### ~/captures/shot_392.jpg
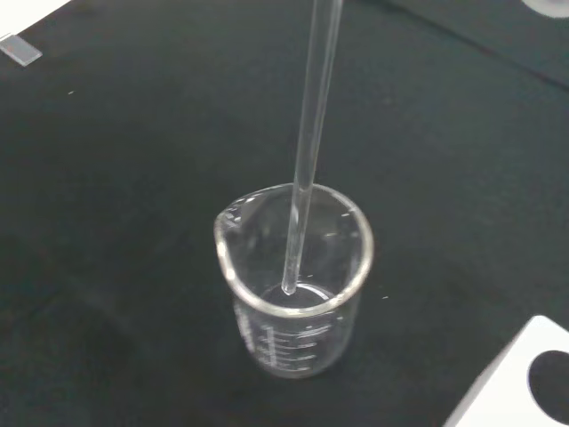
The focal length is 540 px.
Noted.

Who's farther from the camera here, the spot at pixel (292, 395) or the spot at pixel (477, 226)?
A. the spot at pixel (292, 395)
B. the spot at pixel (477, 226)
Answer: B
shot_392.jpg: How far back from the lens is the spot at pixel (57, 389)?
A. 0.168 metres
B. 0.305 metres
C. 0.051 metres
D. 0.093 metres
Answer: B
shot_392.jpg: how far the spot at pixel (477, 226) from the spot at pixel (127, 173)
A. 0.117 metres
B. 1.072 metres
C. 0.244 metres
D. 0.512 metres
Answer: C
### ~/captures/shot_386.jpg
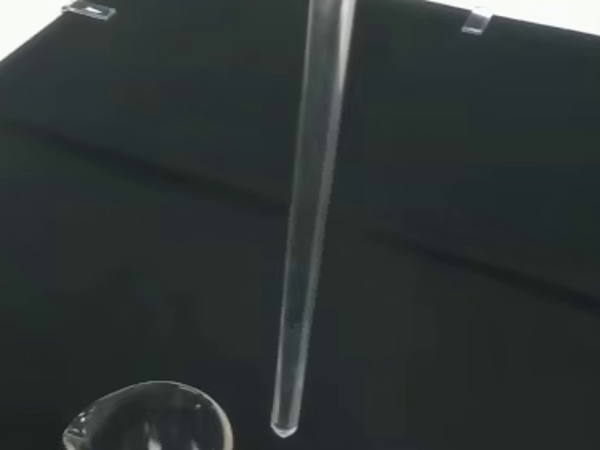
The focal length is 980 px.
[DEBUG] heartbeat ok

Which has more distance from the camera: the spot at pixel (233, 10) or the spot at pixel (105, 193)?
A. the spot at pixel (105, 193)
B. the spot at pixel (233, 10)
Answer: B
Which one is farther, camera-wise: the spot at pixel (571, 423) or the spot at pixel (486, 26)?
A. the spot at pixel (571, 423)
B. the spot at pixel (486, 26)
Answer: B
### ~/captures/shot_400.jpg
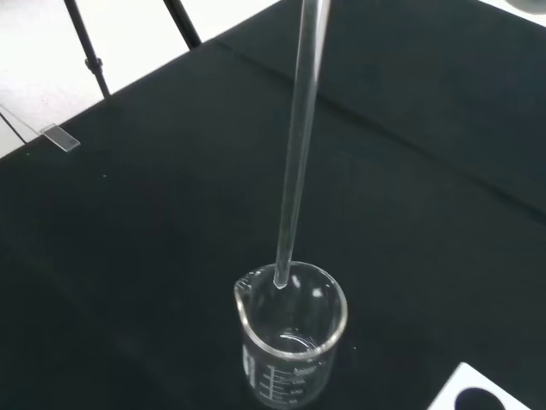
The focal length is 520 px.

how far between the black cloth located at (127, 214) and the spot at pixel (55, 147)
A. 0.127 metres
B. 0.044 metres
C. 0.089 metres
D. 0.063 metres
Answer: A
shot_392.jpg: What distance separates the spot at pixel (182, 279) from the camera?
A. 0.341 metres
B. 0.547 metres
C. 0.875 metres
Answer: A
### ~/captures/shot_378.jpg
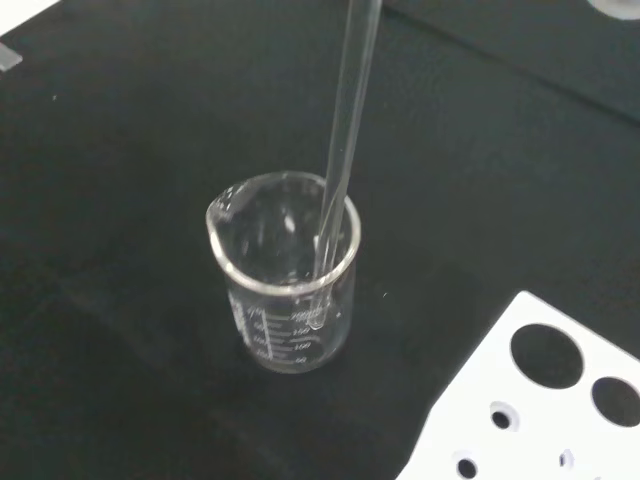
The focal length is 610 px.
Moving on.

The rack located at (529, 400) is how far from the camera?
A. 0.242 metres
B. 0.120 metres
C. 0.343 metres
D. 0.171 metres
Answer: A
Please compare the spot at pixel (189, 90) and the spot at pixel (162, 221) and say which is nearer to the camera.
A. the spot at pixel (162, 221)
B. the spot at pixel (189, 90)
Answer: A
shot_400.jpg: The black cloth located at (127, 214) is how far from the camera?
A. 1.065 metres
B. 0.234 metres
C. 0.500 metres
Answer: C
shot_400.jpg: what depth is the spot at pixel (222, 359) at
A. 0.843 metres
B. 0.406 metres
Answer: B
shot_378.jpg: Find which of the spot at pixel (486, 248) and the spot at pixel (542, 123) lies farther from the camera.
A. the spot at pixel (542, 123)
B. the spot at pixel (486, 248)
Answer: A
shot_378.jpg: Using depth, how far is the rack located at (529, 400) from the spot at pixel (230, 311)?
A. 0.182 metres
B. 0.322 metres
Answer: A
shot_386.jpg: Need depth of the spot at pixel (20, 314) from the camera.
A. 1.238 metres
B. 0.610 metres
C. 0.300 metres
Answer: B
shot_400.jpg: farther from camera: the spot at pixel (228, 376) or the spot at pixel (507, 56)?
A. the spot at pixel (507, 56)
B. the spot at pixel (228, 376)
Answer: A
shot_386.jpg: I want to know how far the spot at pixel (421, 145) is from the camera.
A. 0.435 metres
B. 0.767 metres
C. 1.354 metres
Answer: B
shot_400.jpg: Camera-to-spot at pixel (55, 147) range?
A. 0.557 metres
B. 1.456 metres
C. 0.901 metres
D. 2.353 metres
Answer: A
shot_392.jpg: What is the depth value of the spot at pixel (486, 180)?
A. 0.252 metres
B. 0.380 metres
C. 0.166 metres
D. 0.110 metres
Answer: B
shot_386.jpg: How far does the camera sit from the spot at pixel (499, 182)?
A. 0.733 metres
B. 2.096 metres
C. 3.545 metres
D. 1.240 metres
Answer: A
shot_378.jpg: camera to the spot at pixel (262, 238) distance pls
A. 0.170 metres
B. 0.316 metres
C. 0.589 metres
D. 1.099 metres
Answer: B
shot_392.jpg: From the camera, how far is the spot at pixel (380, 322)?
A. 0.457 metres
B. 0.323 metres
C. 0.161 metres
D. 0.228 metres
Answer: B
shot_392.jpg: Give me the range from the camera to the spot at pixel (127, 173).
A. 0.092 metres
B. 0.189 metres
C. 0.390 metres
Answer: C
